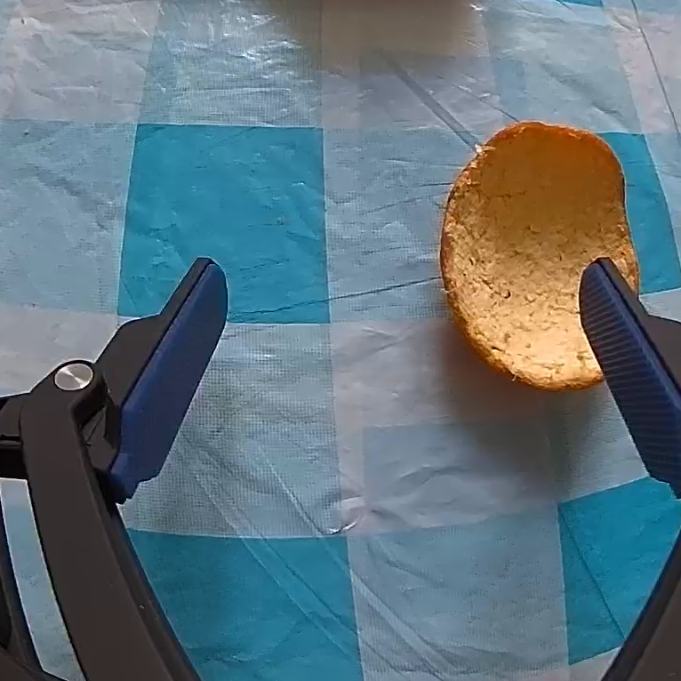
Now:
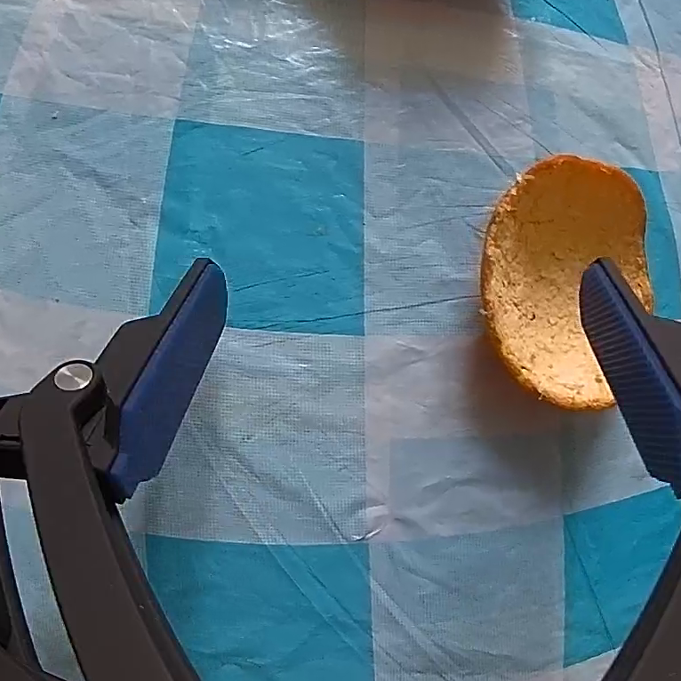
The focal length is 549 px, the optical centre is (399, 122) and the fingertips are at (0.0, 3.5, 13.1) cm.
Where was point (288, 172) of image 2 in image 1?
[246, 166]
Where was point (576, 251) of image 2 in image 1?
[553, 223]
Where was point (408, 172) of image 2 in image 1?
[368, 155]
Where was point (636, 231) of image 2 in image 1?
[614, 196]
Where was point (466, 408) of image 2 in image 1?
[442, 393]
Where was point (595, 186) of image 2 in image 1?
[563, 152]
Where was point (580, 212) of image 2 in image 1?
[551, 181]
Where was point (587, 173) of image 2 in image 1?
[553, 139]
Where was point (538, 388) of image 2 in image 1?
[511, 368]
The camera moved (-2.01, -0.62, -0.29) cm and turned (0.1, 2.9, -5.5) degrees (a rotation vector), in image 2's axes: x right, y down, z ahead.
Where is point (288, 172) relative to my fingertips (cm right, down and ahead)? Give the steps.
In image 1: (246, 166)
Lens distortion: small
Without the rotation = (246, 166) rotated by (-0.1, -2.9, 5.5) degrees = (212, 151)
Disparity in x = 212 − 288 = -76 px
Pixels from centre = 212 − 399 = -187 px
Depth = (focal length × move right − pixels from centre × move ahead) / disparity = (549 × (-2.01) − (-187) × (-0.29)) / (-76) = (-1103.49 − 54.23) / (-76) = -1157.72 / (-76) = 15.2 cm
Right of the camera = (x − centre x) × depth / focal length = (288 − 399) × 15.2 / 549 = -3.1 cm
Down from the camera = (y − centre y) × depth / focal length = (172 − 122) × 15.2 / 549 = 1.4 cm
Offset = (right, down, depth) − fingertips = (-3.1, 1.4, 15.2) − (0.0, 3.5, 13.1) = (-3.1, -2.1, 2.1) cm
Would closing now pinch that exact spot? no
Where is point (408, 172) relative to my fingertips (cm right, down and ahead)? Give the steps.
In image 1: (368, 155)
Lens distortion: small
Without the rotation = (368, 155) rotated by (-0.1, -2.9, 5.5) degrees = (337, 152)
Disparity in x = 337 − 408 = -71 px
Pixels from centre = 337 − 399 = -62 px
Depth = (focal length × move right − pixels from centre × move ahead) / disparity = (549 × (-2.01) − (-62) × (-0.29)) / (-71) = (-1103.49 − 17.98) / (-71) = -1121.47 / (-71) = 15.8 cm
Right of the camera = (x − centre x) × depth / focal length = (408 − 399) × 15.8 / 549 = 0.3 cm
Down from the camera = (y − centre y) × depth / focal length = (172 − 122) × 15.8 / 549 = 1.4 cm
Offset = (right, down, depth) − fingertips = (0.3, 1.4, 15.8) − (0.0, 3.5, 13.1) = (0.3, -2.1, 2.7) cm
Would closing now pinch that exact spot? no
